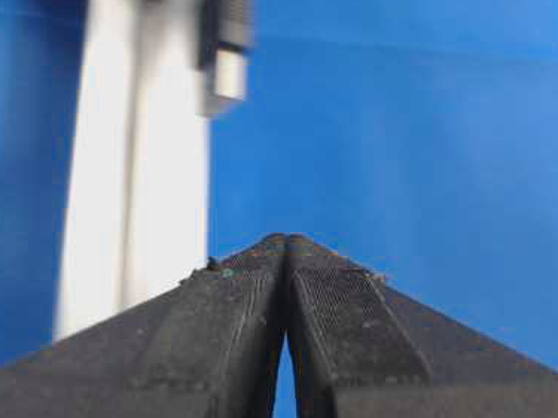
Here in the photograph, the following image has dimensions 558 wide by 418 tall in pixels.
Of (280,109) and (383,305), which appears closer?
(383,305)

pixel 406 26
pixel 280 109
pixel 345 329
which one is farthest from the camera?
pixel 406 26

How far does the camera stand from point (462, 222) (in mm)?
266

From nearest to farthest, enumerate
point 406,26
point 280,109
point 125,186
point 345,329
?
point 345,329 < point 125,186 < point 280,109 < point 406,26

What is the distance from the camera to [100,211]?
0.211 meters

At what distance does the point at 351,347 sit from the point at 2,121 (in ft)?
0.611

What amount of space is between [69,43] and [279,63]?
0.062 m

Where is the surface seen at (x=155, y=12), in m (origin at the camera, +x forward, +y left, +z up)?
(0.255, 0.033, 0.053)

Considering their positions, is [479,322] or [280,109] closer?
[479,322]

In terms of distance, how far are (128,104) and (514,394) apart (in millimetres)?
173

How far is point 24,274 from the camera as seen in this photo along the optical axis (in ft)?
0.753

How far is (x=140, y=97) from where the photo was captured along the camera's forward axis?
0.772ft

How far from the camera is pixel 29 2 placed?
0.281 metres

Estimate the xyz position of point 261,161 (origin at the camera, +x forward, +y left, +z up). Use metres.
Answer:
(0.265, 0.005, 0.013)

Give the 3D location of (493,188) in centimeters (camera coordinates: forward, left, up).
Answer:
(27.5, -6.2, 0.6)

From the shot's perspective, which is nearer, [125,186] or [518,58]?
[125,186]

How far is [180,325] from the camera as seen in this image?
0.098 meters

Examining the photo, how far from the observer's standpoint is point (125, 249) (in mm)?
210

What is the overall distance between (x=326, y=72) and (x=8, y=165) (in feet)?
0.327

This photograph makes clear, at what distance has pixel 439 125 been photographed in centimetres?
28.5

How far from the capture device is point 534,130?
0.959 feet

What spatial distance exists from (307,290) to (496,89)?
7.87 inches

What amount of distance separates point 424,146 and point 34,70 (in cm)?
11.4
